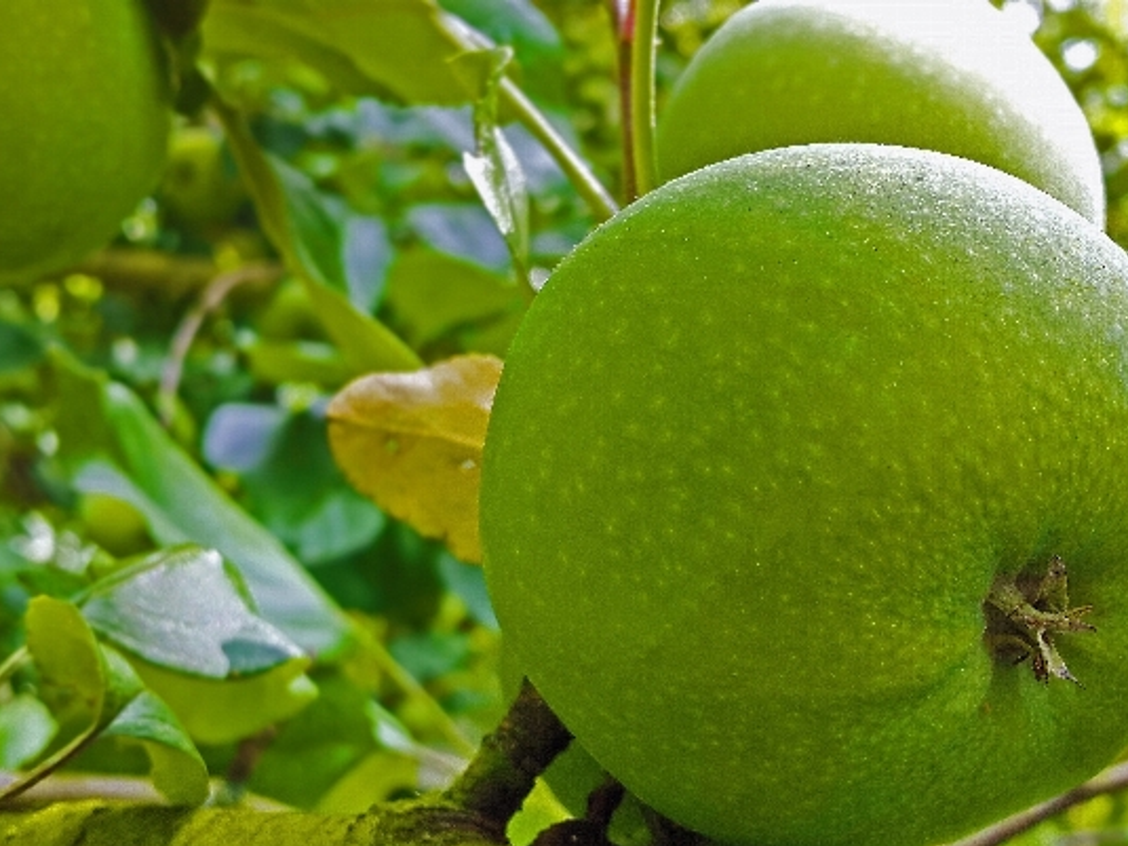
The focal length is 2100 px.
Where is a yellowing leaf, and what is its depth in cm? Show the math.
Position in the image: (420, 446)
Opposite edges: (399, 374), (454, 555)
Apparent size = sqrt((454 - 399)^2 + (555 - 374)^2) = 189 px
Physical size: about 2.2 cm
Distance from the camera = focal length * physical size / apparent size = 2100 * 2.2 / 189 = 24.4 cm
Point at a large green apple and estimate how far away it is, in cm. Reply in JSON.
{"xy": [854, 498], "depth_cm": 17.1}
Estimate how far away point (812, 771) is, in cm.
18.0
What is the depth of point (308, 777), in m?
0.33
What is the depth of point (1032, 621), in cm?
18.2
